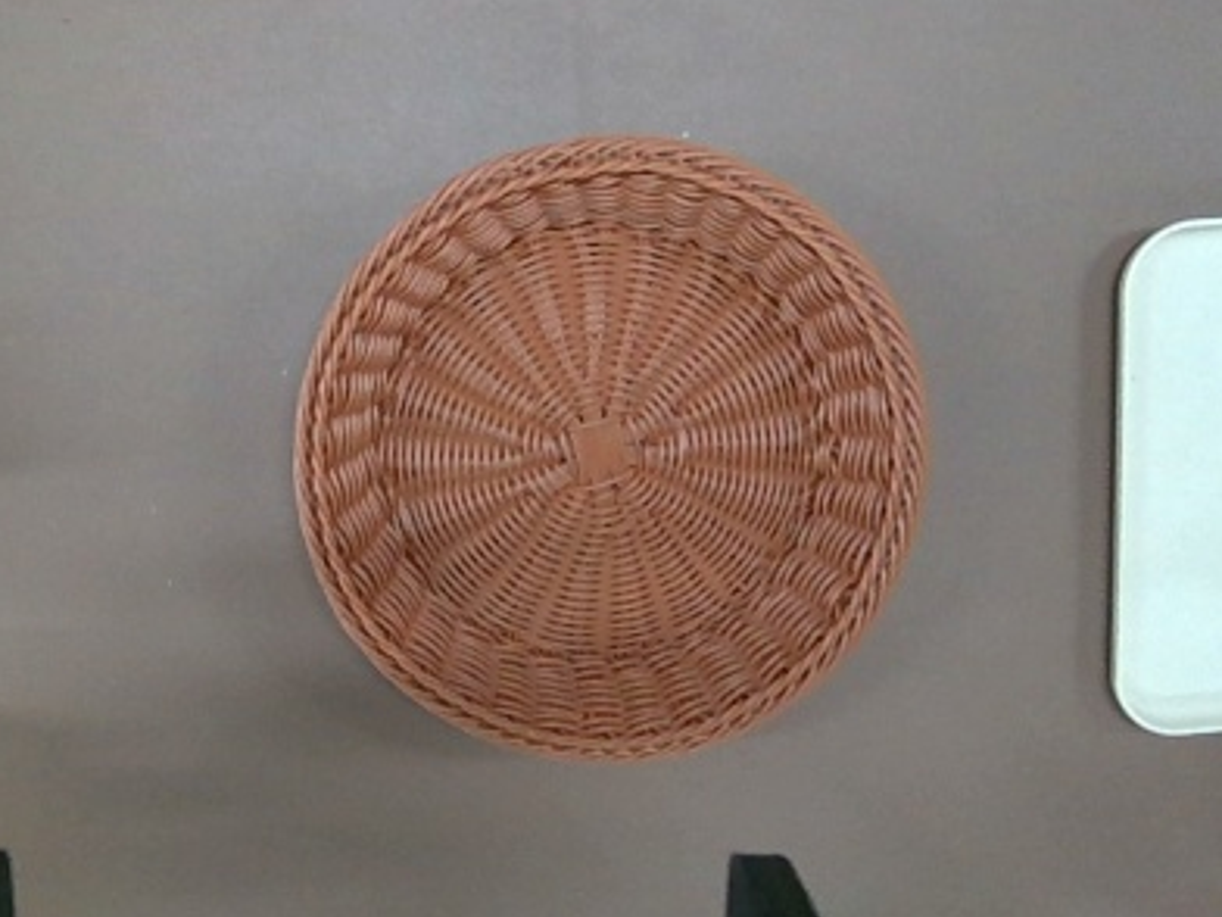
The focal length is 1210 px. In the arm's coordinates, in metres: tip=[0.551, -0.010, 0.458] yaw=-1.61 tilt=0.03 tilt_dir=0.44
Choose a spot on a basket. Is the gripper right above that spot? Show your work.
Basket: at (606, 447)
Going straight down, the gripper lands at: (452, 464)
Gap right in the picture ≈ 0.077 m
Gap up in the picture ≈ 0.007 m
Picture right, in the arm's axes = (cos(yaw), sin(yaw)) = (cos(-1.61), sin(-1.61)) = (-0.039, -0.999)
Picture up, in the arm's axes = (-sin(yaw), cos(yaw)) = (0.999, -0.039)
Move = gap right × picture right + gap up × picture up = 0.077 × (-0.039, -0.999) + 0.007 × (0.999, -0.039) = (0.004, -0.077) m
Goal = tip + move = (0.551, -0.010) + (0.004, -0.077) = (0.555, -0.087) m
Length of the move = √(0.004² + (-0.077)²) = 0.077 m
Lined up (within 0.02 m)? 0.077 ≥ 0.02, so no
